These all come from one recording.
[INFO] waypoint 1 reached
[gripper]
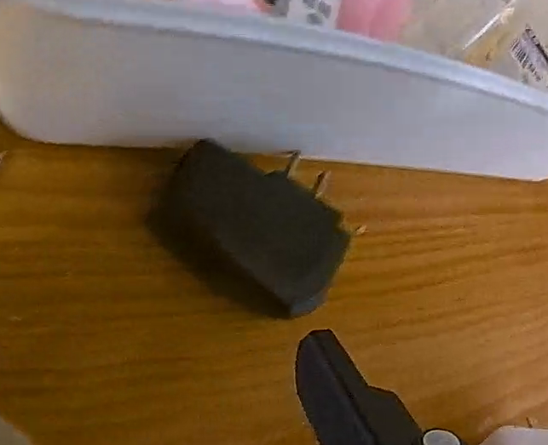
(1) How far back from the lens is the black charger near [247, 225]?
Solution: Approx. 154 millimeters
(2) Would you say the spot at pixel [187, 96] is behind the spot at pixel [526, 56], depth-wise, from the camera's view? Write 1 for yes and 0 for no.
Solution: 0
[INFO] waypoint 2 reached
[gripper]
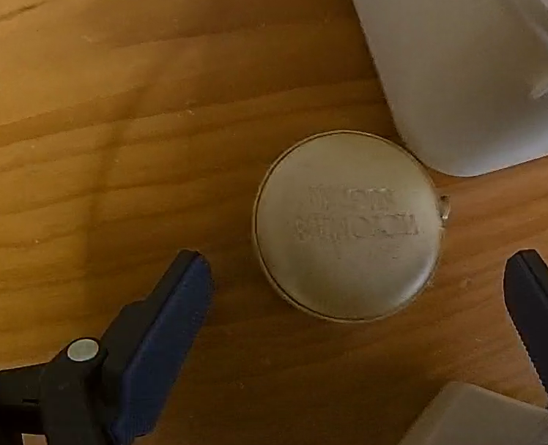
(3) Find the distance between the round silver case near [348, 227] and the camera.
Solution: Approx. 118 millimeters
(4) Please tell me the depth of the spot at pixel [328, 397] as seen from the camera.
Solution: Approx. 126 millimeters
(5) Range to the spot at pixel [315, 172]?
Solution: Approx. 120 millimeters
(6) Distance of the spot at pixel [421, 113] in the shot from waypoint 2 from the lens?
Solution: Approx. 113 millimeters
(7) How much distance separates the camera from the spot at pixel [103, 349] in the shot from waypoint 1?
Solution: Approx. 146 millimeters
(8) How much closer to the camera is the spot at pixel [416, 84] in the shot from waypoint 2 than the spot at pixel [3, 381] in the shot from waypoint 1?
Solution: 21 millimeters
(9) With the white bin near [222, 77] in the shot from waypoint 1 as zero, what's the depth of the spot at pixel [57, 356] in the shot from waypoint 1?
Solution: Approx. 26 millimeters
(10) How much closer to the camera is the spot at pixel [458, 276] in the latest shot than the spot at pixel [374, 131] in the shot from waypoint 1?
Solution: 36 millimeters
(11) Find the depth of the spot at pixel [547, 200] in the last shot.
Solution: Approx. 138 millimeters
